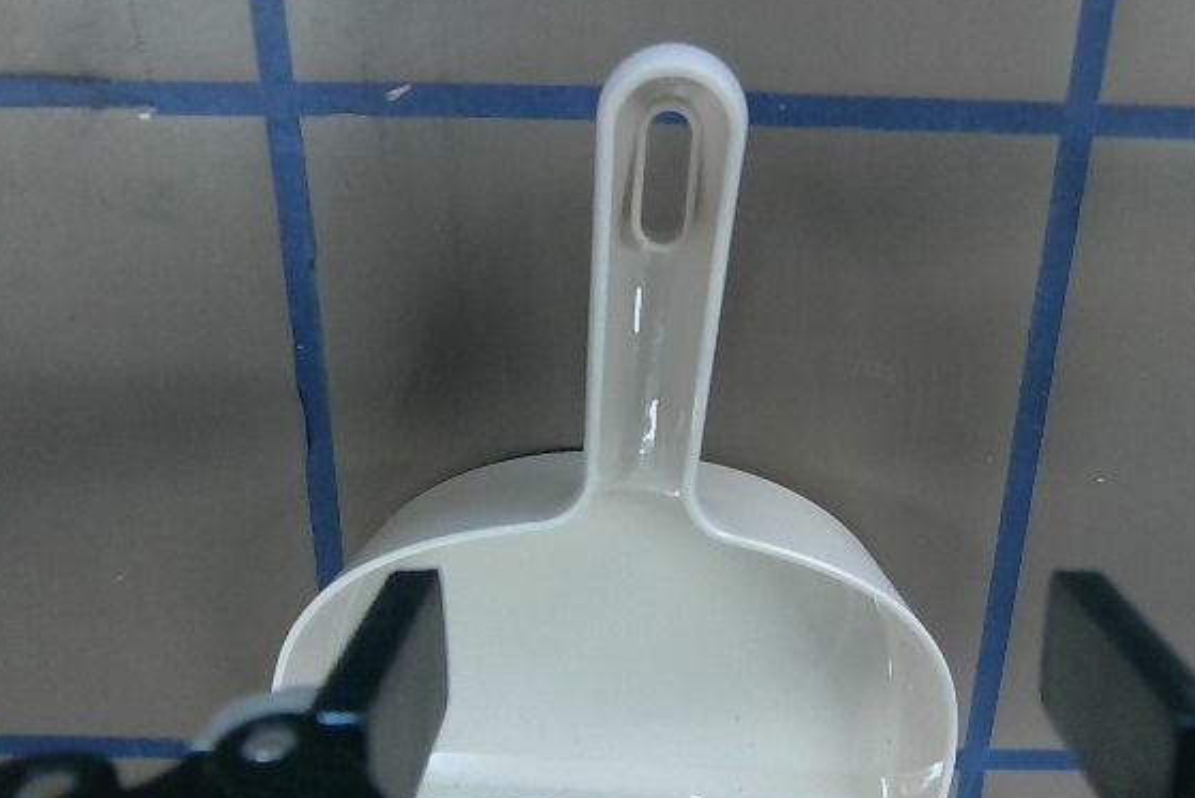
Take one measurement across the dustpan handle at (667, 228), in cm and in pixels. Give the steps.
Actual size: about 13.7 cm
Opposite edges: (657, 491), (674, 46)
Apparent size = sqrt((674 - 657)^2 + (491 - 46)^2) = 445 px
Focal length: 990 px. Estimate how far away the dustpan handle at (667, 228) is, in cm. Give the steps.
Depth = focal length * actual size / apparent size = 990 * 13.7 / 445 = 30.5 cm
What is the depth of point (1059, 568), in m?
0.33
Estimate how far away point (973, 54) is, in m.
0.29
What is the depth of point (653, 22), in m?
0.28
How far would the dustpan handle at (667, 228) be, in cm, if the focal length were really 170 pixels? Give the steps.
Depth = focal length * actual size / apparent size = 170 * 13.7 / 445 = 5.2 cm
